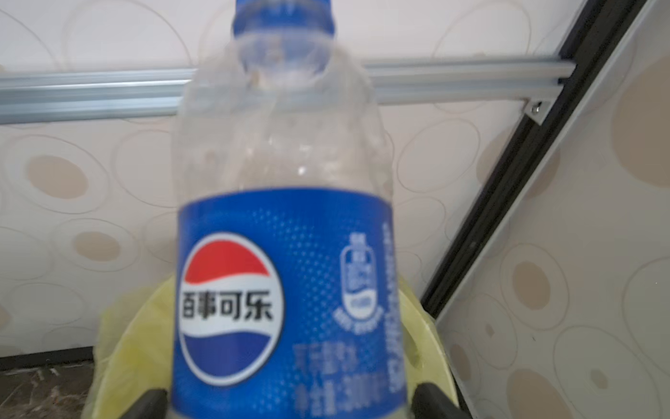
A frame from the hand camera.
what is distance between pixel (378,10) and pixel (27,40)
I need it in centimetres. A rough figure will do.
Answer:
The straight-line distance between pixel (378,10) and pixel (27,40) is 29 centimeters.
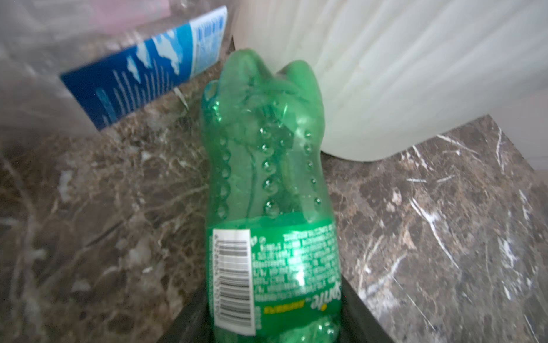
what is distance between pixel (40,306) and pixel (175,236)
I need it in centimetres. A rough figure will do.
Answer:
The straight-line distance between pixel (40,306) and pixel (175,236) is 6 centimeters.
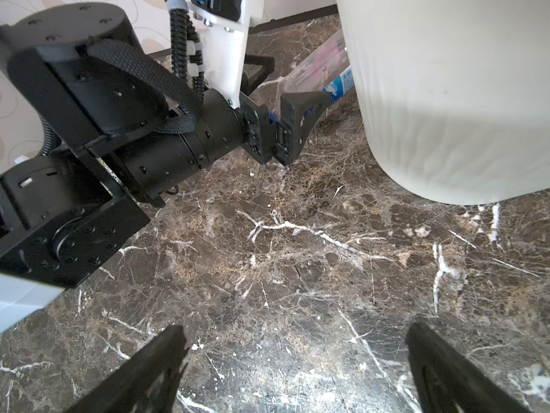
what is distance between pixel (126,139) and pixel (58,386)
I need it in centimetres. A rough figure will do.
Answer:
The straight-line distance between pixel (126,139) and pixel (58,386) is 53 centimeters.
